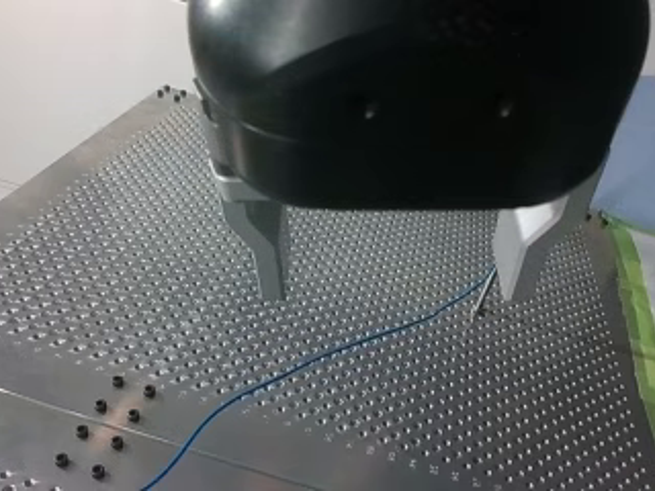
How much distance separates the camera from point (457, 385)?
1) 109 centimetres
2) 65 centimetres
3) 184 centimetres
2
camera distance: point (651, 224) less than point (7, 66)?
1) Yes
2) No
1
How far away from the viewer does point (383, 422) sit?
1) 96 centimetres
2) 59 centimetres
2
Is point (1, 365) more remote from the camera than point (156, 226)?
1) No
2) Yes
1
Estimate how far from the lens point (156, 291) is.
1) 189 centimetres
2) 96 centimetres
3) 134 centimetres
4) 68 centimetres
4
I'd like to know the distance between point (156, 226) and point (7, 66).
1) 248 centimetres
2) 491 centimetres
3) 125 centimetres
3
